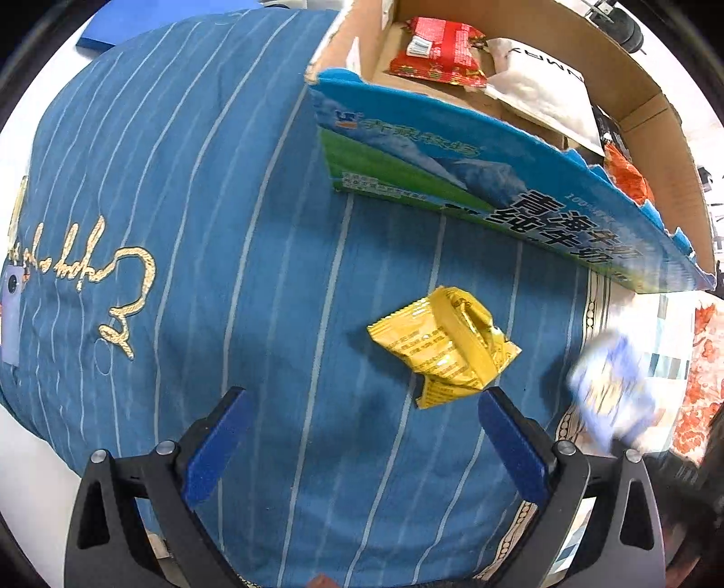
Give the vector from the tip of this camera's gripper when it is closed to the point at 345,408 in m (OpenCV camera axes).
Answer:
(-0.011, 0.032, 0.048)

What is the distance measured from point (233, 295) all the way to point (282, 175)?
0.093m

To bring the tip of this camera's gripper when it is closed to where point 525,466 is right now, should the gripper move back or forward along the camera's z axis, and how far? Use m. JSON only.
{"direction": "back", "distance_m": 0.067}

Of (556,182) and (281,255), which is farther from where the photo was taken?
(281,255)

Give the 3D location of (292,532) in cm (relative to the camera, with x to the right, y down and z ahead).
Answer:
(-5.9, 18.7, 17.2)

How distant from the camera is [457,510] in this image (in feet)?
0.594

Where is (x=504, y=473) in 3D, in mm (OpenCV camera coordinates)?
(122, 140, 184)

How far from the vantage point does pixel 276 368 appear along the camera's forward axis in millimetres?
177

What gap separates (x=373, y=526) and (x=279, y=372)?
0.492 ft

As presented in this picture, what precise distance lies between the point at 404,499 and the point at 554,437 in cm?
14.4

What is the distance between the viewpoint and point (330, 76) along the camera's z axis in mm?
66

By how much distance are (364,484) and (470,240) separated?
19.5 cm

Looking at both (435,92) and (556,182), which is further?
(435,92)

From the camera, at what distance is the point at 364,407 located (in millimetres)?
180

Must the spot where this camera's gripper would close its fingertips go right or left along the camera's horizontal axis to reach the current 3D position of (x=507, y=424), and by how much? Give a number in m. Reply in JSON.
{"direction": "right", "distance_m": 0.050}

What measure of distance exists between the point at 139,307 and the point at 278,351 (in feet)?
0.415

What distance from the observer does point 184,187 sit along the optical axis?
6.84 inches

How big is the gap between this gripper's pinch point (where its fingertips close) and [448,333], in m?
0.062

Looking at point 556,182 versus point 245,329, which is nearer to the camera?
point 556,182

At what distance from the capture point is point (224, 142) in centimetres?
17.6

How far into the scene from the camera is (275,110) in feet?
0.586

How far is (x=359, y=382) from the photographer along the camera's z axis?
0.180 m

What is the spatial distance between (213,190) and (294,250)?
0.085 m

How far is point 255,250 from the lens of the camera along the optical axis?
17.8 cm

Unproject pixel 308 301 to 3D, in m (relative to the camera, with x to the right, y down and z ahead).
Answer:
(-0.035, -0.005, 0.179)
